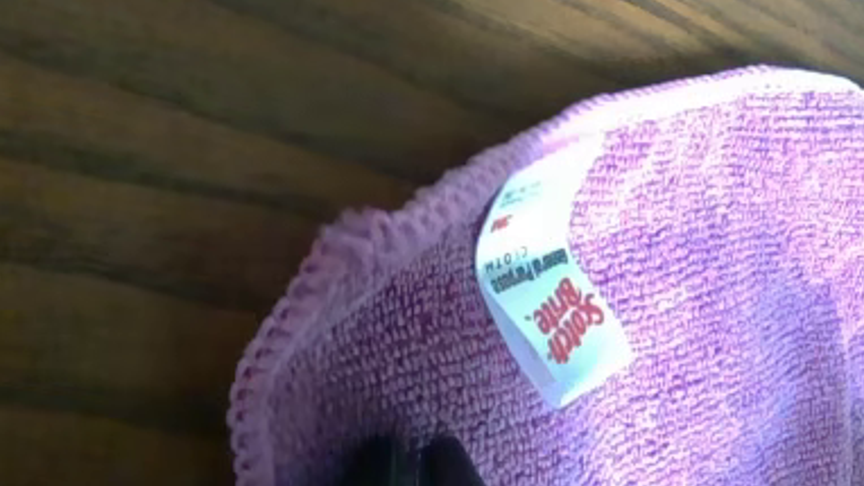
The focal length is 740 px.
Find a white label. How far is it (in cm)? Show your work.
Pixel: (562, 331)
Edge pixels: (532, 166), (567, 403)
Apparent size = √((567 - 532)² + (403 - 166)²) = 240 px
Actual size ≈ 3.7 cm
Distance = focal length · actual size / apparent size = 740 · 3.7 / 240 = 11.4 cm
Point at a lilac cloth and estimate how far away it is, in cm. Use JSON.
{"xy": [847, 240], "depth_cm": 15.7}
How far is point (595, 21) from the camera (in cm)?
12.2
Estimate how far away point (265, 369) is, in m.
0.086
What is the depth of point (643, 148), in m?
0.122
